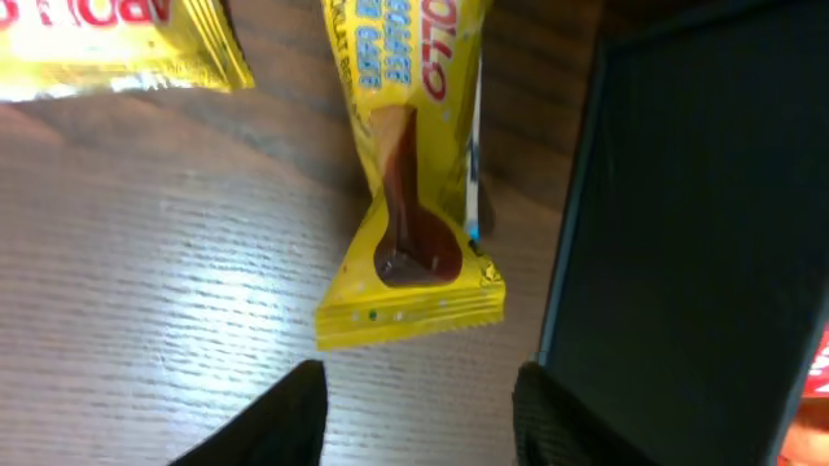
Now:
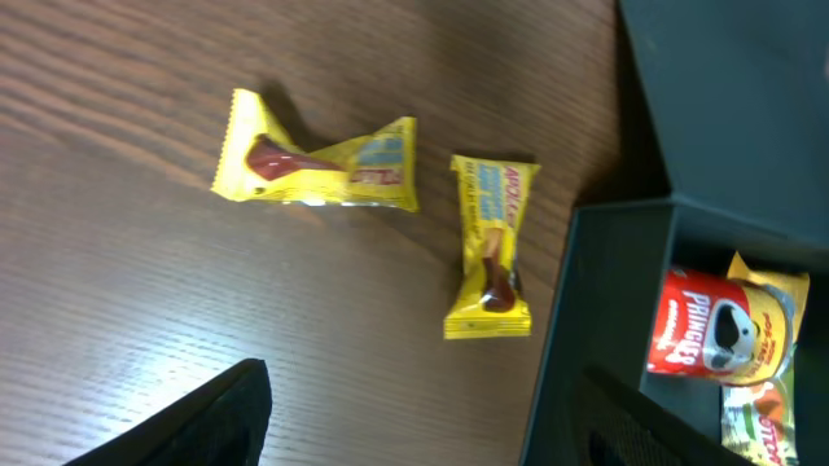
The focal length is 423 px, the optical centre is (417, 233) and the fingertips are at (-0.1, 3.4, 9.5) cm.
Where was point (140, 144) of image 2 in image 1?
out of view
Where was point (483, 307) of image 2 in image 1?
[385, 282]
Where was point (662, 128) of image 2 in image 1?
out of view
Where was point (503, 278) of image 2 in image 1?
[426, 218]
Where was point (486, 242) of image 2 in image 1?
[378, 142]
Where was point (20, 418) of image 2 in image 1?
out of view
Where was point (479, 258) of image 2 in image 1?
[380, 176]
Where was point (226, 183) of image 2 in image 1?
out of view
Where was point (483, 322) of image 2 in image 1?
[400, 308]
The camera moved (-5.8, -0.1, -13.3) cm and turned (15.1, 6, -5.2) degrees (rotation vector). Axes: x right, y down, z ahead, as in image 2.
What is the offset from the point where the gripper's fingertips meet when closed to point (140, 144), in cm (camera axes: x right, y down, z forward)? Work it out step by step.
Match in image 1: out of view, so can't triangulate
Depth ≈ 22.1 cm
Right of the camera ≈ -14.7 cm
Down from the camera ≈ -4.7 cm
From the fingertips = (right, down, depth) − fingertips = (-14.7, -4.7, 22.1) − (-0.1, 3.4, 9.5) = (-14.6, -8.1, 12.6) cm
Would the fingertips close on that exact spot? no
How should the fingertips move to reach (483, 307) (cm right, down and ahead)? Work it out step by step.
Match in image 1: (385, 282)
Lens distortion: small
Without the rotation = (385, 282) rotated by (-15.1, -6, 5.2) degrees = (326, 397)
Parallax in x = 326 − 483 = -157 px
Pixels from centre = 326 − 417 = -91 px
Depth = (focal length × move right − pixels from centre × move ahead) ÷ parallax = (423 × (-5.8) − (-91) × (-13.3)) ÷ (-157) = (-2453.4 − 1210.3) ÷ (-157) = -3663.7 ÷ (-157) = 23.3 cm
Right of the camera = (x − centre x) × depth ÷ focal length = (483 − 417) × 23.3 ÷ 423 = 3.6 cm
Down from the camera = (y − centre y) × depth ÷ focal length = (307 − 233) × 23.3 ÷ 423 = 4.1 cm
From the fingertips = (right, down, depth) − fingertips = (3.6, 4.1, 23.3) − (-0.1, 3.4, 9.5) = (3.7, 0.7, 13.8) cm
Would the fingertips close on that exact spot? no
